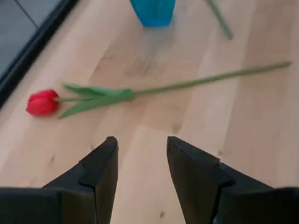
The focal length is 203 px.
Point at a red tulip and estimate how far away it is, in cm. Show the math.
Location: (43, 102)
Opposite edges: (26, 103), (58, 103)
Size in pixels = 58 - 26 = 32 px
Physical size ≈ 4.1 cm
Depth = focal length * physical size / size in pixels = 203 * 4.1 / 32 = 26.0 cm
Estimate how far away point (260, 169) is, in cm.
18.9
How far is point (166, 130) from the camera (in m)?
0.227
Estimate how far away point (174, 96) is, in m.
0.246
